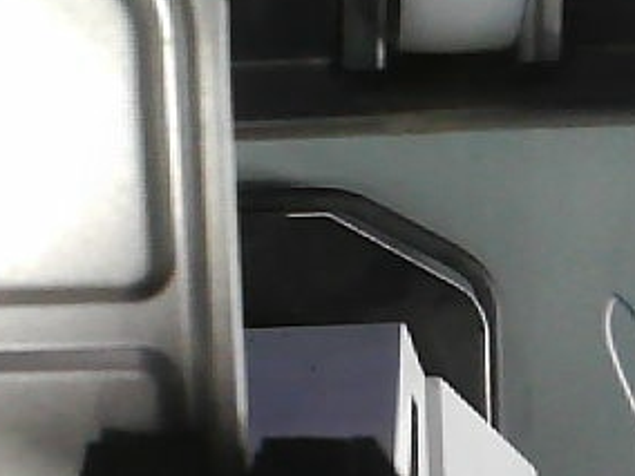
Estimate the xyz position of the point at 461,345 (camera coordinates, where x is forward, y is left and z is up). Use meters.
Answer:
(0.925, -0.117, -0.088)

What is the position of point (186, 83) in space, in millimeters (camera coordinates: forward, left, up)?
(101, 12, 14)

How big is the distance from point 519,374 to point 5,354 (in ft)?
2.827

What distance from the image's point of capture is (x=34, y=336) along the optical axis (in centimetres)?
10.8

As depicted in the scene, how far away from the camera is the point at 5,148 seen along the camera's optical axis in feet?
0.337

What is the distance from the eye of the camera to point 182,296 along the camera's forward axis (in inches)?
4.19

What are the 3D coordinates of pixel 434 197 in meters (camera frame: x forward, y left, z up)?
(0.937, -0.097, 0.034)

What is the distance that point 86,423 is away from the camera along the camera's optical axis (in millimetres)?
111

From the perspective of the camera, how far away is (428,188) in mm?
945

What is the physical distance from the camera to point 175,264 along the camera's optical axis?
0.346 feet

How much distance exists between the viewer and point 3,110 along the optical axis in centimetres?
10.1

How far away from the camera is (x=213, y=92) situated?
0.341 feet

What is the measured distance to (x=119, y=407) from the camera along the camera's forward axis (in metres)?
0.109
